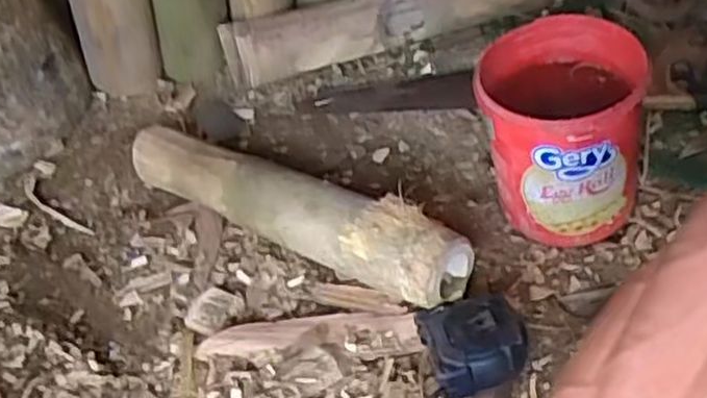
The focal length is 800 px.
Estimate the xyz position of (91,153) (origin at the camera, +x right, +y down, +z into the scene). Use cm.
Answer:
(-27.6, -4.6, 91.1)

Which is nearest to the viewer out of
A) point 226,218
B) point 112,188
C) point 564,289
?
point 564,289

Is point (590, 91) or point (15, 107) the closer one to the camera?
point (590, 91)

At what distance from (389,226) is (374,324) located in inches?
3.59

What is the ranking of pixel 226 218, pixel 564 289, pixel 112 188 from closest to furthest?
pixel 564 289, pixel 226 218, pixel 112 188

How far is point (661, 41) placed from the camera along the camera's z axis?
85.3 centimetres

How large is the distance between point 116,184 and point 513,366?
0.474 metres

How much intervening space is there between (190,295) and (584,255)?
1.197 feet

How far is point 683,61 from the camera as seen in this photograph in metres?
0.822

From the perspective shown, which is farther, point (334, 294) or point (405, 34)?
point (405, 34)

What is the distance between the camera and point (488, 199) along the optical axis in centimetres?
78.0

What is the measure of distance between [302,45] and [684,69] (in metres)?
0.409

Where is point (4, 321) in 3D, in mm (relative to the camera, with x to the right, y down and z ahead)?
(-317, 115, 783)

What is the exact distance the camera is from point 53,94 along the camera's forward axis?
918 millimetres

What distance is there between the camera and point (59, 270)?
815 millimetres

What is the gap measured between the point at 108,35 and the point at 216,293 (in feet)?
1.080

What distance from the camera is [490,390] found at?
2.041 feet

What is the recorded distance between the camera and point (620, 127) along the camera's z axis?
2.041 ft

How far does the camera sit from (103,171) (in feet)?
2.930

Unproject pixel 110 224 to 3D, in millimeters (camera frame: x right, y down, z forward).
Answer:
(-235, 27, 831)

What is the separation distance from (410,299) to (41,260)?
38.0 centimetres

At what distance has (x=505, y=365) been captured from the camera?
61.4 centimetres

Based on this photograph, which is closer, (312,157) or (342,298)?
(342,298)
